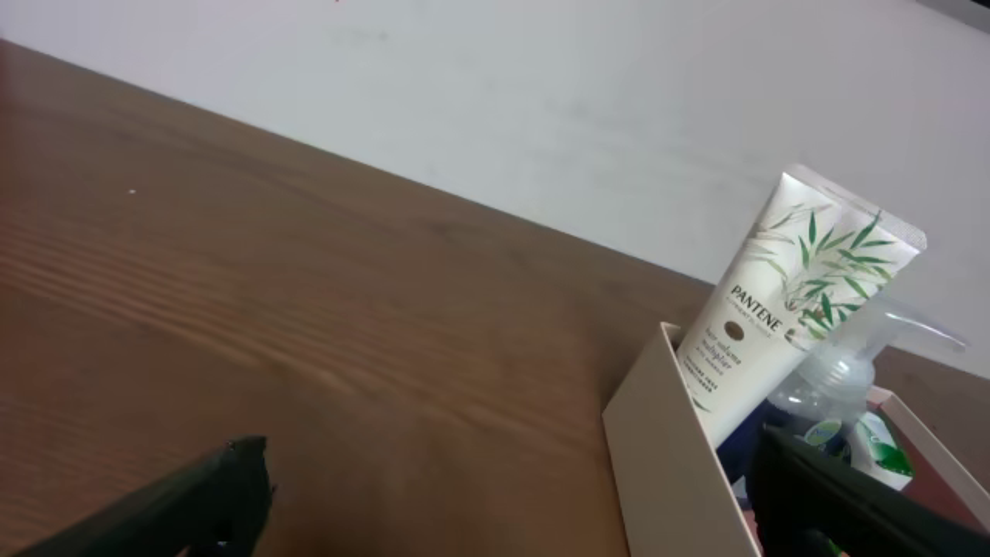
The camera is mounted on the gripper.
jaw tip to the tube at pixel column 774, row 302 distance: 21.2 cm
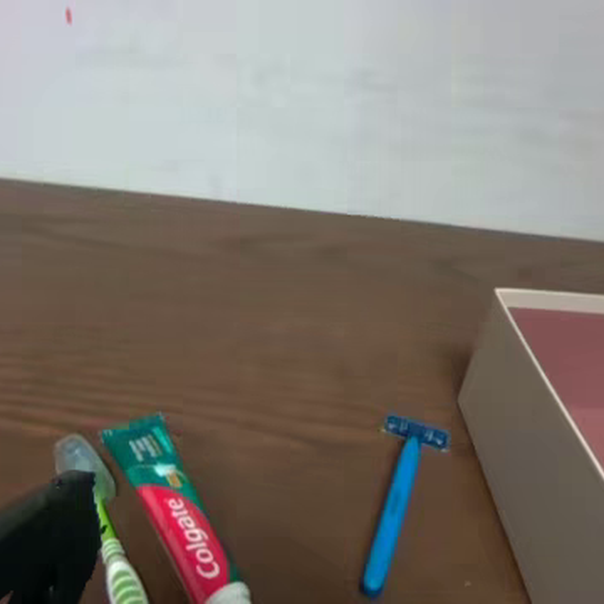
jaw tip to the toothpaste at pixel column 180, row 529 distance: 17.7 cm
